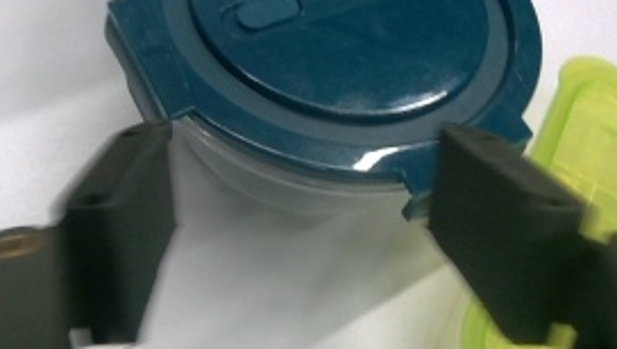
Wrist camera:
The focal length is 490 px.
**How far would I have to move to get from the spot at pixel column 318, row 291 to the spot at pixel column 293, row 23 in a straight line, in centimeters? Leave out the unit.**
10.0

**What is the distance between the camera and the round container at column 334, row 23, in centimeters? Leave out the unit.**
16.6

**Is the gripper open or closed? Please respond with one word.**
Open

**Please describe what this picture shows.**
The picture shows a round, translucent container with a dark blue lid on a white surface, with a bright green plastic object to its right and two dark gripper fingers in the foreground.

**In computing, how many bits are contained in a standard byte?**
Eight bits

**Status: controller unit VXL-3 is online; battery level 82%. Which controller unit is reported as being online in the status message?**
VXL-3

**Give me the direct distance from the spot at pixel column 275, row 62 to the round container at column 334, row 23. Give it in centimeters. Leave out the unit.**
2.7

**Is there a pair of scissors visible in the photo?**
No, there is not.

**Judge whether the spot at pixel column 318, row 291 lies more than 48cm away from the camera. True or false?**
false

